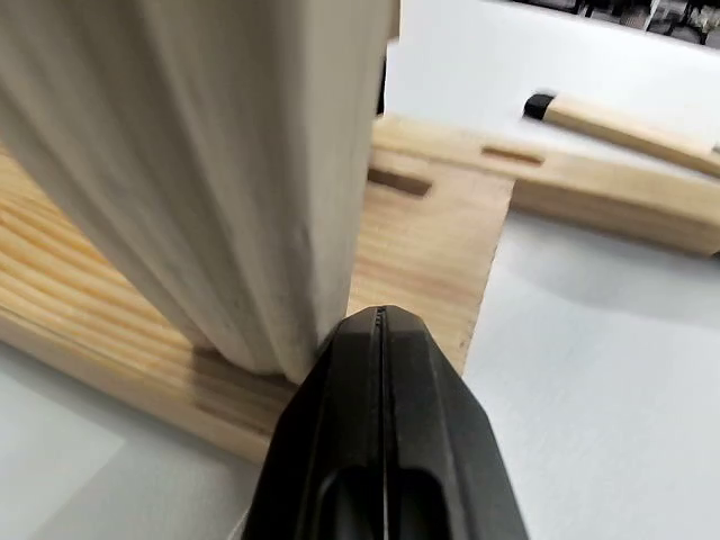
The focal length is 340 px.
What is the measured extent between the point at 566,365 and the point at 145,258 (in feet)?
0.431

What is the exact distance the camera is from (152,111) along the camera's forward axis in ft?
0.143

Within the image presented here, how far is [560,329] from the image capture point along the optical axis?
13.4cm

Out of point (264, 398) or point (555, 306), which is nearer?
point (264, 398)

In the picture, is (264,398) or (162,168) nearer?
(162,168)

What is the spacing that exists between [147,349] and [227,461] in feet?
0.127

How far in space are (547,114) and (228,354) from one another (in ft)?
0.859

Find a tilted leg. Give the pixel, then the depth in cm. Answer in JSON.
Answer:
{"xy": [224, 158], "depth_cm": 4.8}

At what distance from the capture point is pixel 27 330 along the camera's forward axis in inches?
3.80

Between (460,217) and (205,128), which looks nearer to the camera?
(205,128)

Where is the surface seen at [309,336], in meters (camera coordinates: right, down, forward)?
(-0.014, 0.010, 0.074)

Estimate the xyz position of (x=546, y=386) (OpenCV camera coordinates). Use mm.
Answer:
(60, 32, 118)

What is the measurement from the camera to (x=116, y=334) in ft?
0.312

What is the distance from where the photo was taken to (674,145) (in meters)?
0.208

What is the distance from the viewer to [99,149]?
49 millimetres

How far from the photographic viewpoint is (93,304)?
10.1 centimetres

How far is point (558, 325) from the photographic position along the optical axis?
0.136 metres
